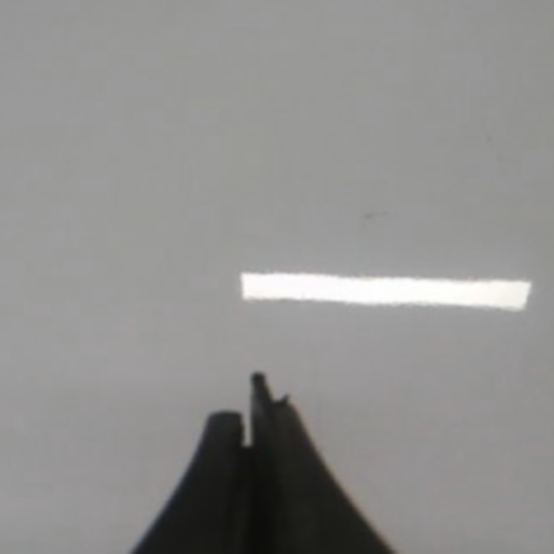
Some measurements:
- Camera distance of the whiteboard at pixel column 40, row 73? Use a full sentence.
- The whiteboard at pixel column 40, row 73 lies at roughly 35 centimetres from the camera.
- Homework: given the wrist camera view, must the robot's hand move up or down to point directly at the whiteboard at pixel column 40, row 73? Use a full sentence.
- For the jaws to point directly at the whiteboard at pixel column 40, row 73, the camera frame direction is up.
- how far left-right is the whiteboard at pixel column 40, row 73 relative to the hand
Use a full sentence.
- The side offset from the fingertips to the whiteboard at pixel column 40, row 73 works out to 9 centimetres to the left.
